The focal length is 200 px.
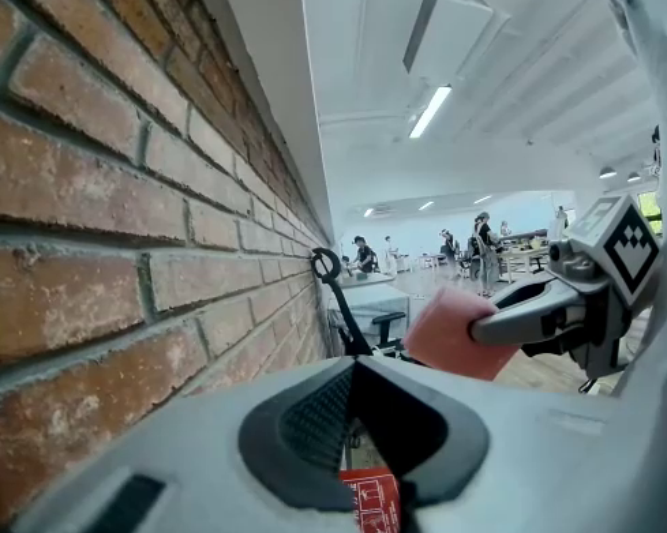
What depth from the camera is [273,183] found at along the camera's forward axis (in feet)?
1.81

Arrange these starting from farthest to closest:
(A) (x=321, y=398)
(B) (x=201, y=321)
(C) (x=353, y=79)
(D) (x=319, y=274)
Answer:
(C) (x=353, y=79), (D) (x=319, y=274), (B) (x=201, y=321), (A) (x=321, y=398)

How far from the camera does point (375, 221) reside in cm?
472.8

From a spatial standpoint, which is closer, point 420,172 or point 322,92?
point 322,92

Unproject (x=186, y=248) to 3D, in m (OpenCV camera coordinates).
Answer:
(-0.150, -0.018, 0.187)

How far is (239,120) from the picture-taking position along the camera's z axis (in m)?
0.33

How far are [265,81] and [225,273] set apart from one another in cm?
37.4

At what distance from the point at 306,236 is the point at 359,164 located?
3.02m

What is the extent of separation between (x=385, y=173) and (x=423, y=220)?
1.79 m

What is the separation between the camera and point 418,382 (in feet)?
0.26

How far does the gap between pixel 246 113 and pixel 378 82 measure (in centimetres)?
267.0

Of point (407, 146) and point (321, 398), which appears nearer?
point (321, 398)

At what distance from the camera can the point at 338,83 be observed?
205.8 cm

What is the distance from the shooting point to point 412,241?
4681 millimetres

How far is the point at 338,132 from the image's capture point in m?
2.93

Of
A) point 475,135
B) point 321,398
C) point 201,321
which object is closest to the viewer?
point 321,398

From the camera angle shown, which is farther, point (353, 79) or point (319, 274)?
point (353, 79)

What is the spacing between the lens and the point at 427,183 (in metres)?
3.49

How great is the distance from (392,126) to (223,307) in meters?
3.49

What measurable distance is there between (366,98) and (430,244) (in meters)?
3.50

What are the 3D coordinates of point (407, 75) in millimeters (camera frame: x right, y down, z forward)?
(837, -2294, 1820)

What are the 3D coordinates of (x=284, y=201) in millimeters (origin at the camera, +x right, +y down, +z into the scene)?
(-166, -218, 662)

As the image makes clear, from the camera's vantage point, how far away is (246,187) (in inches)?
14.07
